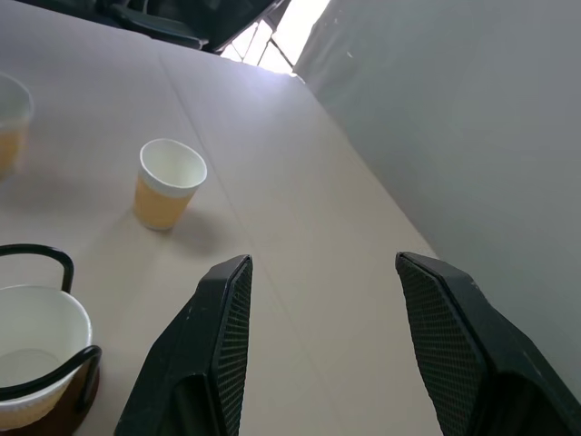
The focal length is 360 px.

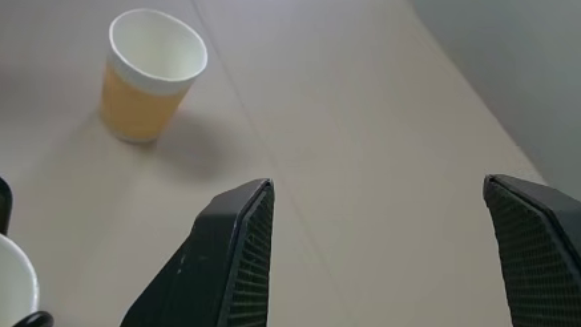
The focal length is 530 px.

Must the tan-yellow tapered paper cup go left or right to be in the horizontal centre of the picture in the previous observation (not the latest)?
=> right
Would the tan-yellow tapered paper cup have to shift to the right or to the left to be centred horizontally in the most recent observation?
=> right
